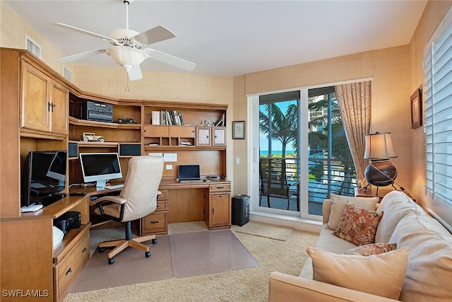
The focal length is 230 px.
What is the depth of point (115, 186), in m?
3.295
